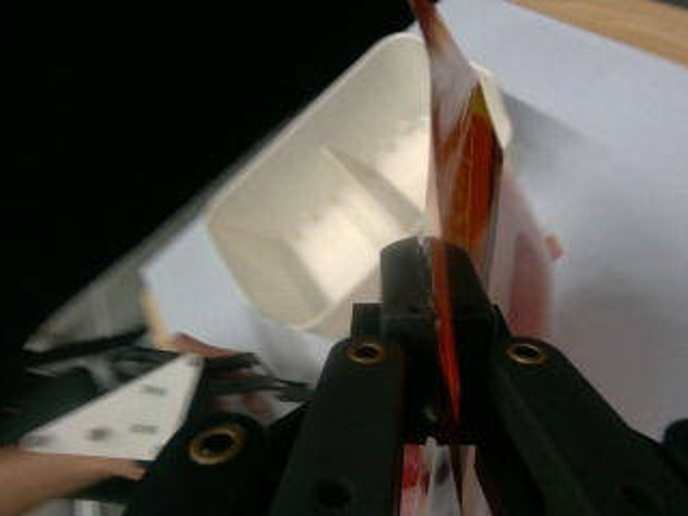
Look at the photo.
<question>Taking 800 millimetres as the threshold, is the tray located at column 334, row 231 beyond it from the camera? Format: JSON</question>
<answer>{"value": false}</answer>
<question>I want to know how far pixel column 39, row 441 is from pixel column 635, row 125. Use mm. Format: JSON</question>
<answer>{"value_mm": 447}</answer>
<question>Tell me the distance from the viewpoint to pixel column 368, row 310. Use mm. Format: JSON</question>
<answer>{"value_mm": 96}</answer>
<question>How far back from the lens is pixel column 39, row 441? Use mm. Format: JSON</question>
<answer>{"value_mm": 268}</answer>
